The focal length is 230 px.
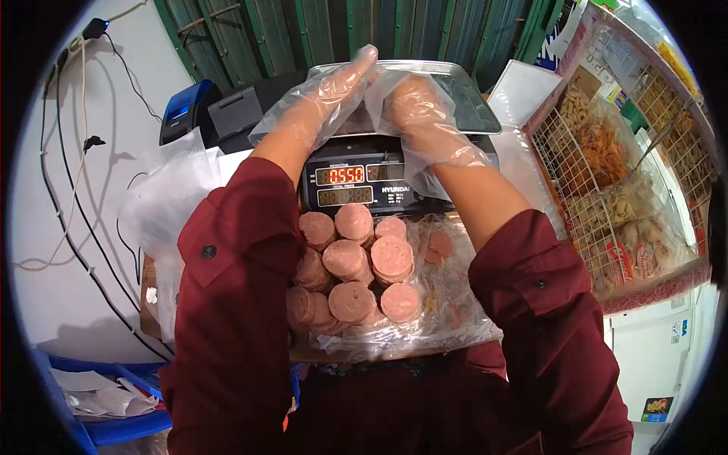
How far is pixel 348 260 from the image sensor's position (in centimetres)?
24.8

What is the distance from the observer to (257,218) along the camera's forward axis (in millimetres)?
166

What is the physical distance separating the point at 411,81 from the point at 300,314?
298mm

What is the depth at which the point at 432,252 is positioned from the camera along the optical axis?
356 mm

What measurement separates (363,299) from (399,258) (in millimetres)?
59

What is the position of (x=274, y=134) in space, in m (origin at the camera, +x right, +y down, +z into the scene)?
(-0.096, -0.099, 0.210)

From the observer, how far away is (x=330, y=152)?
33.6 cm

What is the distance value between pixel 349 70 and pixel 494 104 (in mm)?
452

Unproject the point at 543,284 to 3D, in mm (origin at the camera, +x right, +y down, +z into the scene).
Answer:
(128, 39, 134)

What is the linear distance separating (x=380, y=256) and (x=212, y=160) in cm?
26.5

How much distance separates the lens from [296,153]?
213 mm

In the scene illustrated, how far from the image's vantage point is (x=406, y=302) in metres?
0.255

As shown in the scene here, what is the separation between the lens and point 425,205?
37.0cm

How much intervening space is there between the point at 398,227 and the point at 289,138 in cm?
18.2

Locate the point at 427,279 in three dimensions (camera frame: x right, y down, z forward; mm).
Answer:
(89, 74, 346)

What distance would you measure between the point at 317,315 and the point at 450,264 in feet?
0.715

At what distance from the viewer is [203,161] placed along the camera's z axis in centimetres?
20.1

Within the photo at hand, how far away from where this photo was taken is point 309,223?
0.266 metres
